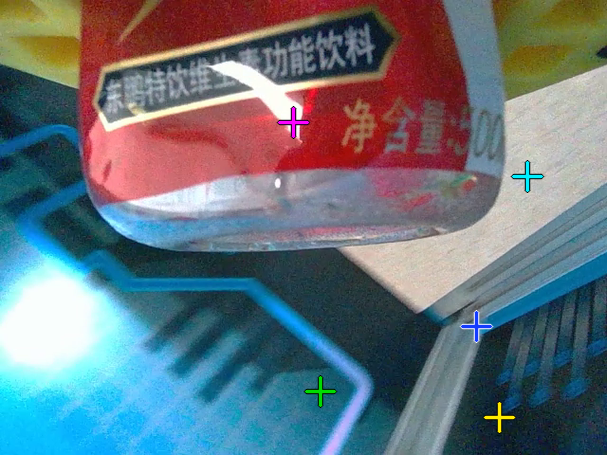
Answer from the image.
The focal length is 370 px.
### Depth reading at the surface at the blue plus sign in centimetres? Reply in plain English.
Roughly 52.9 cm.

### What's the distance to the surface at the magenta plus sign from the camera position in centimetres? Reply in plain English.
Estimated at 5.2 cm.

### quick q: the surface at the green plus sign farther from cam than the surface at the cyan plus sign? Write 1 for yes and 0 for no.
1

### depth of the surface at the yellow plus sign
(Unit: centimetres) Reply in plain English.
I'd say 37.2 cm.

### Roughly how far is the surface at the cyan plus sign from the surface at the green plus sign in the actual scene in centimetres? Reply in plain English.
Just about 33.8 cm.

